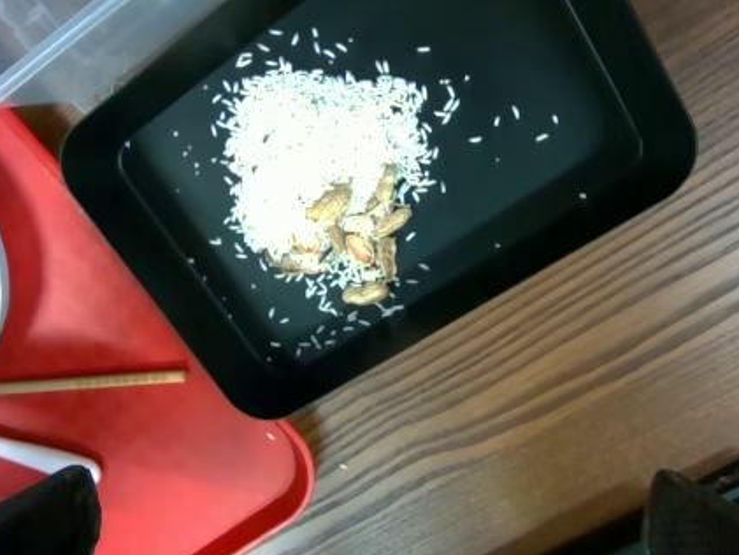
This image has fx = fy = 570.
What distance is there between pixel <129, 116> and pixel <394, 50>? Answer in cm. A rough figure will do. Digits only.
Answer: 14
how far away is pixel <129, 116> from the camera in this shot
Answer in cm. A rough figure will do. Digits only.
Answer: 30
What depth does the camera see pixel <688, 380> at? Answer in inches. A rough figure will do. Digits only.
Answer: 13
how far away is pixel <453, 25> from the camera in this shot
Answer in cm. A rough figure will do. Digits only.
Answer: 29
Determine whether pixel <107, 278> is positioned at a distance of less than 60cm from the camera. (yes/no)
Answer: Yes.
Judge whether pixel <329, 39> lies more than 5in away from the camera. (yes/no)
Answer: Yes.
